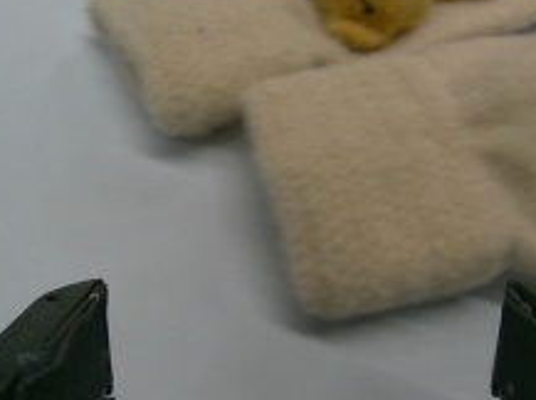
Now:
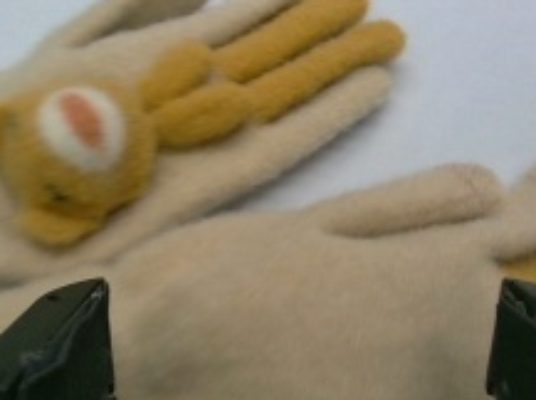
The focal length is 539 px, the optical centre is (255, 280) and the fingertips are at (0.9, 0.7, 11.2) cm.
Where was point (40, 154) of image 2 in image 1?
out of view
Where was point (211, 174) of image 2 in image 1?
[474, 16]
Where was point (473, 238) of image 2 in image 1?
out of view
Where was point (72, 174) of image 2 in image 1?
out of view
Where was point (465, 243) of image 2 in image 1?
out of view
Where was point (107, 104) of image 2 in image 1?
out of view
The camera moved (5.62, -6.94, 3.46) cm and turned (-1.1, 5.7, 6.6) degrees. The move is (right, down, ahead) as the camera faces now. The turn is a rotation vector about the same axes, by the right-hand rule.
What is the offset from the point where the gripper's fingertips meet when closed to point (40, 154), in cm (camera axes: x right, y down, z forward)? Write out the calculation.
Same point in image 1: out of view, so can't triangulate
Depth by eye: about 12.7 cm
Right of the camera = (x - centre x) * depth / focal length = (40 - 255) * 12.7 / 539 = -5.1 cm
Down from the camera = (y - centre y) * depth / focal length = (154 - 280) * 12.7 / 539 = -3.0 cm
From the fingertips = (right, down, depth) - fingertips = (-5.1, -3.0, 12.7) - (0.9, 0.7, 11.2) = (-6.0, -3.7, 1.5) cm
Is that point where the fingertips would close? no
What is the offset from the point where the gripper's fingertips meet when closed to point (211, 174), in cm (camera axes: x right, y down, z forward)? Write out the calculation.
Same point in image 1: (474, 16)
Lens distortion: small
Without the rotation = (474, 16) rotated by (1.1, -5.7, -6.6) degrees = (385, -8)
Shift in y = -8 - 174 = -182 px
Pixels from centre = -8 - 280 = -288 px
Depth = (focal length * move down - pixels from centre * move ahead) / shift = (539 * (-6.94) - (-288) * 3.46) / (-182) = (-3740.66 - (-996.48)) / (-182) = -2744.18 / (-182) = 15.1 cm
Right of the camera = (x - centre x) * depth / focal length = (211 - 255) * 15.1 / 539 = -1.2 cm
Down from the camera = (y - centre y) * depth / focal length = (174 - 280) * 15.1 / 539 = -3.0 cm
From the fingertips = (right, down, depth) - fingertips = (-1.2, -3.0, 15.1) - (0.9, 0.7, 11.2) = (-2.1, -3.7, 3.9) cm
Is that point where the fingertips would close? no
